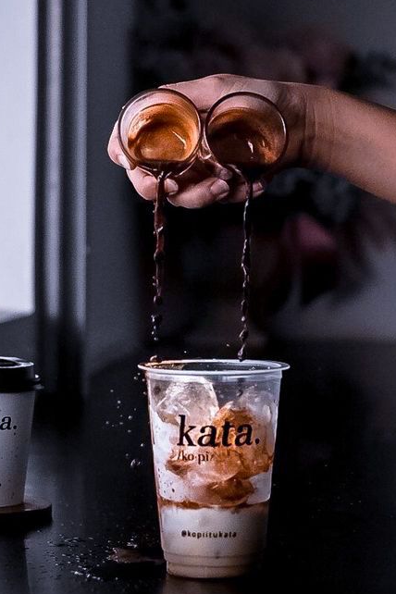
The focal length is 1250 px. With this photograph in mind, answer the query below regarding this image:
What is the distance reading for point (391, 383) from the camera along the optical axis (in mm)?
2122

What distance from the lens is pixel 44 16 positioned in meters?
2.08

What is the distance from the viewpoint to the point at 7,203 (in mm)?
2023

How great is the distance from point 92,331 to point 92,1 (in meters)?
0.59

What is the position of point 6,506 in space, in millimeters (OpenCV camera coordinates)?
(-171, 186, 1107)

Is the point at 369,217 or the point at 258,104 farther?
the point at 369,217

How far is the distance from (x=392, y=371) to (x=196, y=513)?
1.43 m

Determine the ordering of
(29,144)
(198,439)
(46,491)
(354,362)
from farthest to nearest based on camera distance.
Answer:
(354,362), (29,144), (46,491), (198,439)

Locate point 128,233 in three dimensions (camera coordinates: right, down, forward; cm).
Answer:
(-15, -13, 261)

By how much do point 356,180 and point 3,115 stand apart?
2.98 feet

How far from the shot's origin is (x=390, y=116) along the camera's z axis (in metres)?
1.24

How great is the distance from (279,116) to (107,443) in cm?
67

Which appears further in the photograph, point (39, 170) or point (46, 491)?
point (39, 170)

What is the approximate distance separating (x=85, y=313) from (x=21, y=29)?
19.4 inches

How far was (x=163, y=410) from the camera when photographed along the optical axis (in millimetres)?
891

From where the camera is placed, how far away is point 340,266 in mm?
2698

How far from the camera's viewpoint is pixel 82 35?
2154 mm

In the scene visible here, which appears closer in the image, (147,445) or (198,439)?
(198,439)

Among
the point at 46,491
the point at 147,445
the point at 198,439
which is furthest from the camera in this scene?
the point at 147,445

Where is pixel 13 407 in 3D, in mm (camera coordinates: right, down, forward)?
(-160, 96, 1080)

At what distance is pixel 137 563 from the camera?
95 centimetres

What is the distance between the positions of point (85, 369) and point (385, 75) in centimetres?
101

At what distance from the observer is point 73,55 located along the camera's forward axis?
7.06 ft
